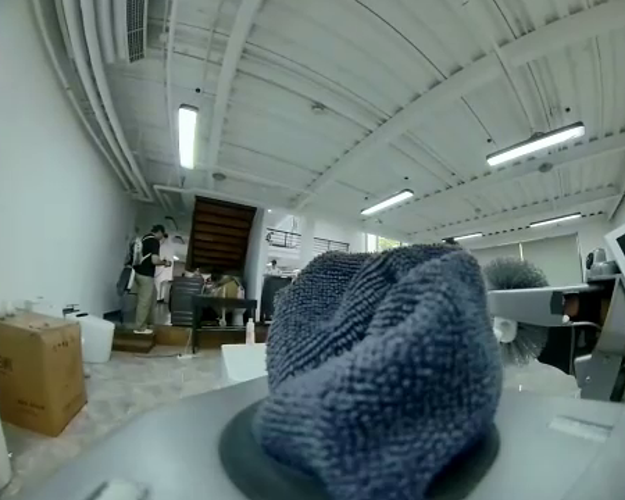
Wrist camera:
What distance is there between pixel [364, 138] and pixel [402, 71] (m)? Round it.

Close to 1.0 m.

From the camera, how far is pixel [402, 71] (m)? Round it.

It's roughly 1.4 m from the lens.

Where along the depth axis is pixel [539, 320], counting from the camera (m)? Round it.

That's 0.1 m.

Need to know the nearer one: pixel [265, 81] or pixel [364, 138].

pixel [265, 81]

